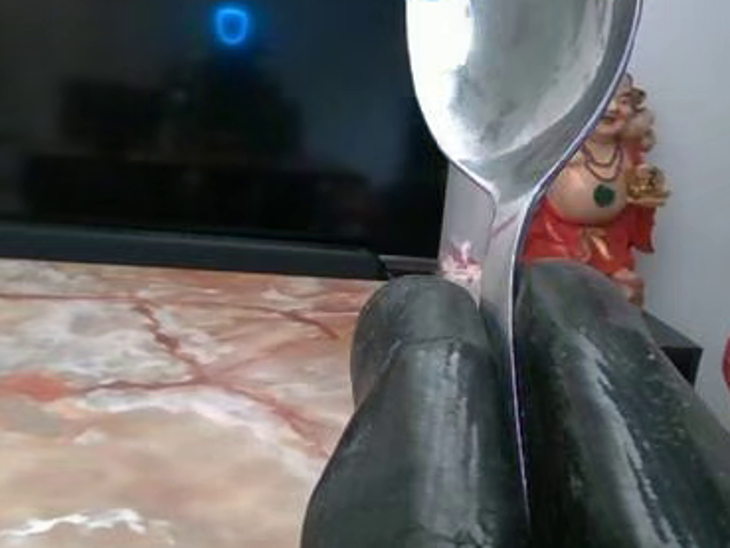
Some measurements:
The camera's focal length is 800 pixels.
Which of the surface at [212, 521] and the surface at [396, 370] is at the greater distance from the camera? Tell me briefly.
The surface at [212, 521].
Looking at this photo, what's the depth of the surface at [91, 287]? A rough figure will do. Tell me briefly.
The surface at [91, 287] sits about 792 mm away.
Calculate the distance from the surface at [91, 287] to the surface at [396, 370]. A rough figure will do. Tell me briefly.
768 mm
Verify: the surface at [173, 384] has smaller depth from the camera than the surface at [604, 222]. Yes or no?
Yes
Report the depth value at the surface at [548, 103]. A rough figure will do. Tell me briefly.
Depth: 110 mm.
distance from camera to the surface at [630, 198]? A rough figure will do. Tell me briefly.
I'd estimate 1443 mm.
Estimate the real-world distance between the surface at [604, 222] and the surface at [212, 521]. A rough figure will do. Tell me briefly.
I get 1201 mm.
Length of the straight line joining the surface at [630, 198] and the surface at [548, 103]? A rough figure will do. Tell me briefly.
Around 1412 mm, point to point.
